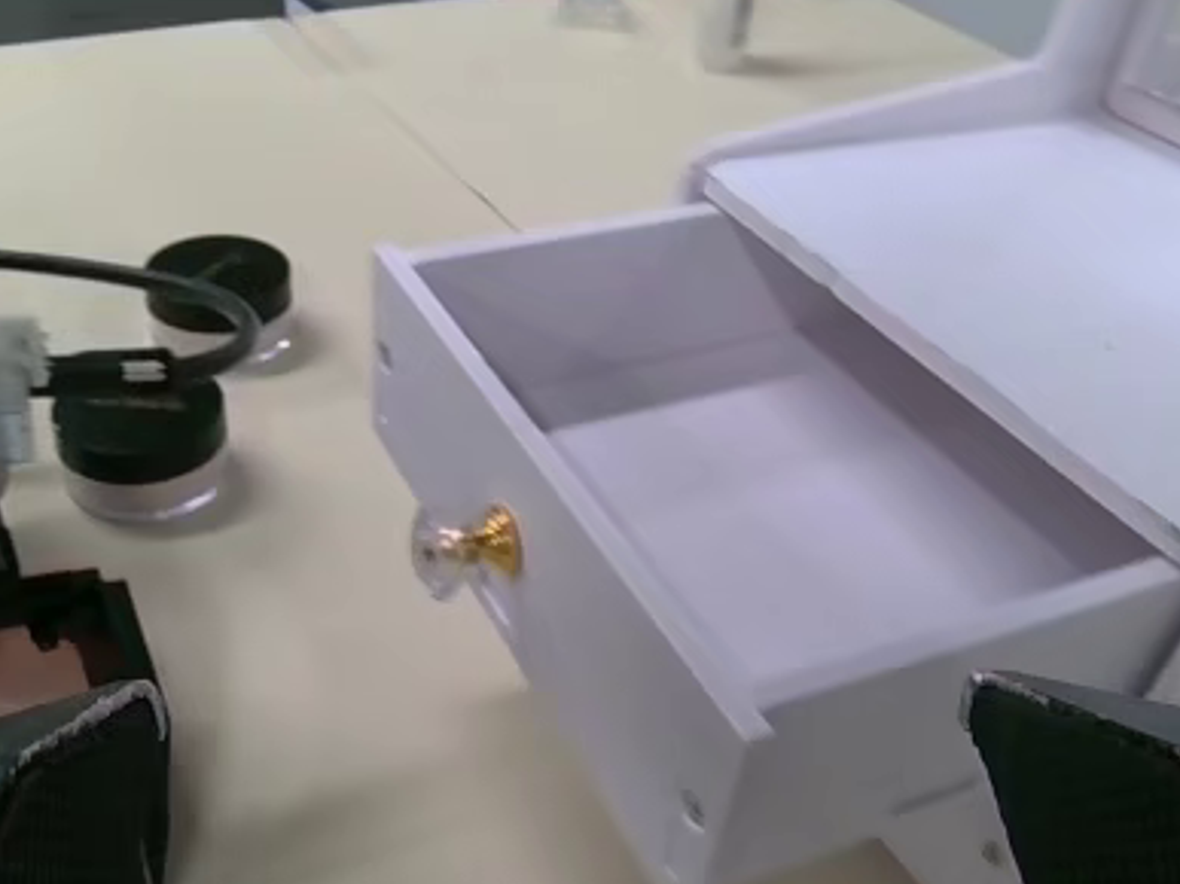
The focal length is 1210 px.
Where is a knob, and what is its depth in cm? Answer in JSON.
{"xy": [449, 556], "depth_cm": 22.3}
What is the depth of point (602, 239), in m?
0.28
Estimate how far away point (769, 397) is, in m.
0.30
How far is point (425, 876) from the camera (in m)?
0.28
